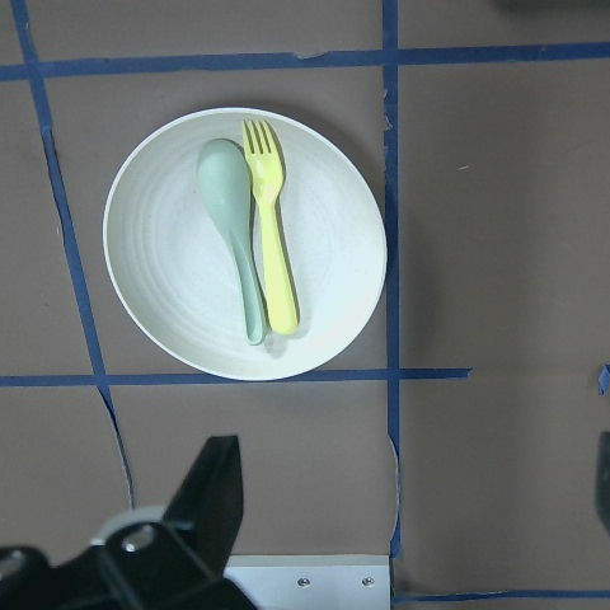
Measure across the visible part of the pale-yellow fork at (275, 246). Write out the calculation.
True size ≈ 15.7 cm
Edges: (259, 119), (287, 335)
Size in pixels = √((287 − 259)² + (335 − 119)²) = 218 px
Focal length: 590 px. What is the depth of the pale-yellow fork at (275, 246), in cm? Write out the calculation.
Depth = focal length × true size / size in pixels = 590 × 15.7 / 218 = 42.5 cm
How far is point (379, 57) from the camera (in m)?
0.39
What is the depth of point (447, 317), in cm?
46.2
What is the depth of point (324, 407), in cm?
49.3
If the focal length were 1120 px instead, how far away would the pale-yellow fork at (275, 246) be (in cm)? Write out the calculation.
Depth = focal length × true size / size in pixels = 1120 × 15.7 / 218 = 80.7 cm
